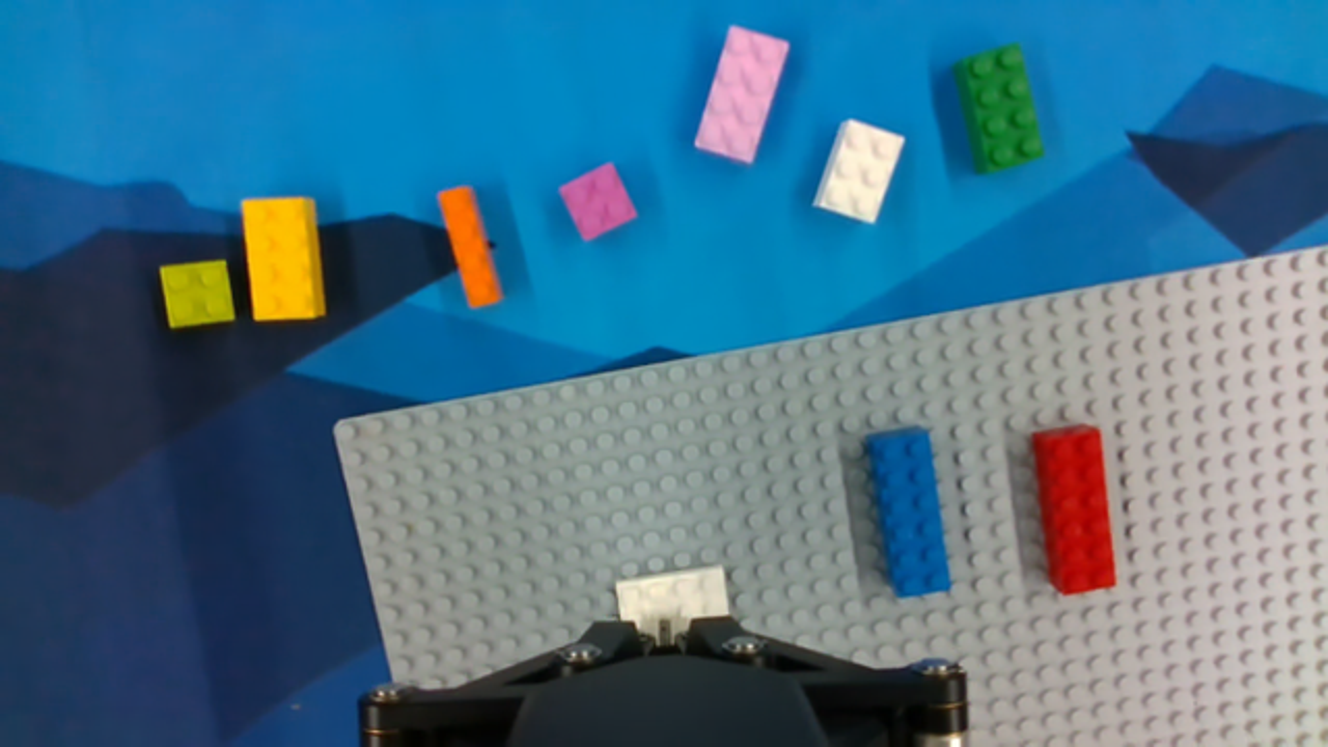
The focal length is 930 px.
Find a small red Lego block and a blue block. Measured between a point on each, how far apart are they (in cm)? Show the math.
Small red Lego block: pixel (1067, 447), depth ≈ 26.7 cm
Blue block: pixel (901, 447), depth ≈ 26.6 cm
Difference in the image plane ≈ 4.7 cm
Depth difference = 26.7 − 26.6 = 0.1 cm
Distance = √(difference in the image plane² + depth difference²) = √(4.7² + 0.1²) = 4.7 cm
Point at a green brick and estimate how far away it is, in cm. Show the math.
Position in the image: (1003, 133)
Edge pixels: (986, 52), (1011, 166)
Apparent size = √((1011 − 986)² + (166 − 52)²) = 117 px
Physical size ≈ 3.1 cm
Depth = focal length × physical size / apparent size = 930 × 3.1 / 117 = 24.6 cm
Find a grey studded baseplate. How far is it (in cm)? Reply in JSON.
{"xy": [546, 490], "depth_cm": 27.7}
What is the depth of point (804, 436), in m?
0.276
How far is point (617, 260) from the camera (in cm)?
26.8
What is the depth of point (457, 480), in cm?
27.6
